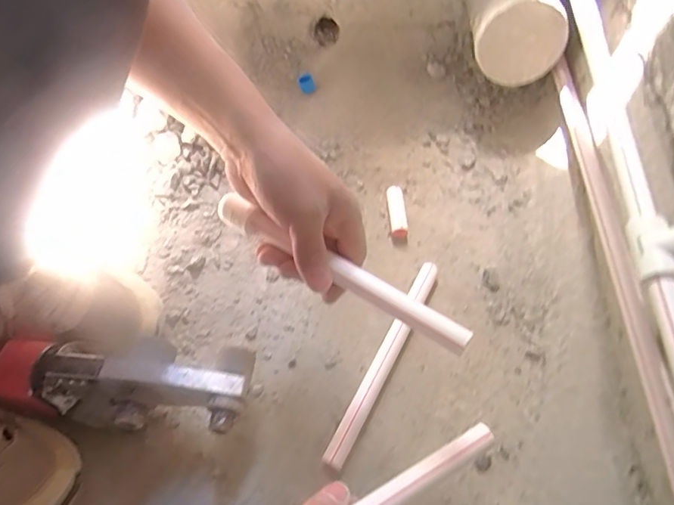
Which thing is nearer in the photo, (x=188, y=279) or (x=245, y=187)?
(x=245, y=187)

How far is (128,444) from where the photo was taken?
46.2cm

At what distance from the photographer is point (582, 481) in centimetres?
44.8

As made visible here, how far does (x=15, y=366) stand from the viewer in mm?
428

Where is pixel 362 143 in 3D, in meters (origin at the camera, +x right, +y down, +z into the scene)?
(0.036, -0.152, 0.672)

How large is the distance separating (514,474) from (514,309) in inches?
6.83

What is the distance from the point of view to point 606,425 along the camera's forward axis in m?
0.46

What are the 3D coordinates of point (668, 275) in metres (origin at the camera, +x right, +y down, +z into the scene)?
(0.248, 0.017, 0.360)

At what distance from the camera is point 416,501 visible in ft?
1.44

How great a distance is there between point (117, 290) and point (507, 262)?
0.44 meters

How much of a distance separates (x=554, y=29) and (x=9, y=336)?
0.69 meters

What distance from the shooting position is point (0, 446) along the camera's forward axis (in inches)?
15.81

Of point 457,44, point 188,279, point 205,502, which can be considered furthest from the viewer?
point 457,44

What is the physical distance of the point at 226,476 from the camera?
0.45 m

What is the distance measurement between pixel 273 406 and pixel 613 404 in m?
0.33

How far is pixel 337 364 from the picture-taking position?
1.683 ft

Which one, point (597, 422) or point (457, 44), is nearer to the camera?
point (597, 422)

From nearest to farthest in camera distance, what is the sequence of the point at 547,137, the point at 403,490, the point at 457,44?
the point at 403,490, the point at 547,137, the point at 457,44

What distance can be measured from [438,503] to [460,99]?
549 millimetres

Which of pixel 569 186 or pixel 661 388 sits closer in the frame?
pixel 661 388

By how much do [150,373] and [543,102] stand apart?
621 millimetres

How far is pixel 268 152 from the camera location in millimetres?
345

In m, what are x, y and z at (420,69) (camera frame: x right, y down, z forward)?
(0.129, -0.284, 0.749)
